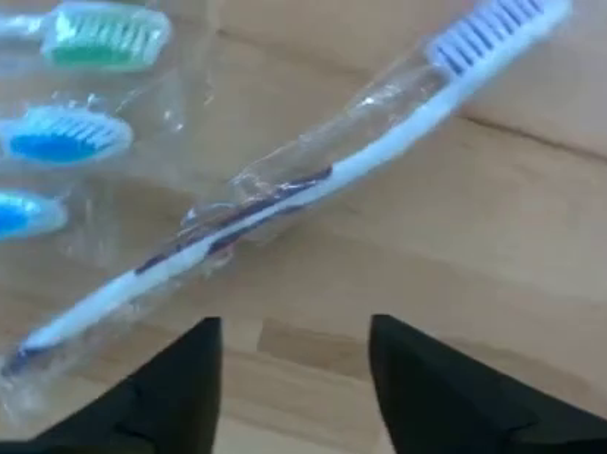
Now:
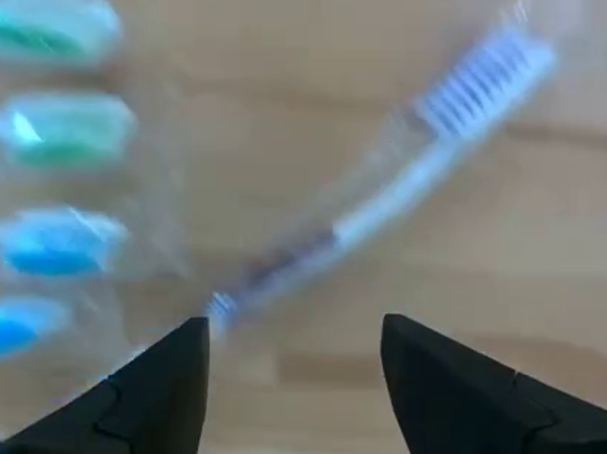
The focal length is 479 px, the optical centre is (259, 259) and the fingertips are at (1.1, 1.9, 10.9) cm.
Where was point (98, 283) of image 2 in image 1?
[99, 184]
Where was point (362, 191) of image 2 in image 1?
[366, 127]
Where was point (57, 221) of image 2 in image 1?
[74, 114]
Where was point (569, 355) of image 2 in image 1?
[545, 372]
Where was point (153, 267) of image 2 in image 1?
[153, 175]
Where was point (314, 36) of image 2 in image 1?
out of view
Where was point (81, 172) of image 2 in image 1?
[108, 79]
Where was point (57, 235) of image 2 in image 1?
[71, 123]
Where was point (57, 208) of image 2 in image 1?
[76, 107]
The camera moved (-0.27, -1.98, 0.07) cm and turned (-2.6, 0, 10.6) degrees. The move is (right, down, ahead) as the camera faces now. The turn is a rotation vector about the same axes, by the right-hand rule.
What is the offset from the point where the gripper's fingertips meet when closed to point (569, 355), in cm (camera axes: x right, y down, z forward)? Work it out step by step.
In image 1: (545, 372)
Lens distortion: small
With the camera's turn undone = (545, 372) rotated by (2.6, 0, -10.6) degrees = (557, 295)
Disparity in y = 295 - 355 = -60 px
Pixels from centre = 295 - 259 = 36 px
Depth = (focal length * move down - pixels from centre * move ahead) / disparity = (479 * (-1.98) - 36 * 0.07) / (-60) = (-948.42 - 2.52) / (-60) = -950.94 / (-60) = 15.8 cm
Right of the camera: about 10.4 cm
Down from the camera: about 3.2 cm
From the fingertips = (right, down, depth) - fingertips = (10.4, 3.2, 15.8) - (1.1, 1.9, 10.9) = (9.3, 1.3, 4.9) cm
Is that point where the fingertips would close? no
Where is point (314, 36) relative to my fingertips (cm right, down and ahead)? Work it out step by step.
In image 1: out of view, so can't triangulate
Depth: about 11.9 cm
Right of the camera = (x - centre x) * depth / focal length = (314 - 259) * 11.9 / 479 = 1.4 cm
Down from the camera = (y - centre y) * depth / focal length = (36 - 259) * 11.9 / 479 = -5.5 cm
From the fingertips = (right, down, depth) - fingertips = (1.4, -5.5, 11.9) - (1.1, 1.9, 10.9) = (0.3, -7.4, 1.0) cm
Is that point where the fingertips would close? no
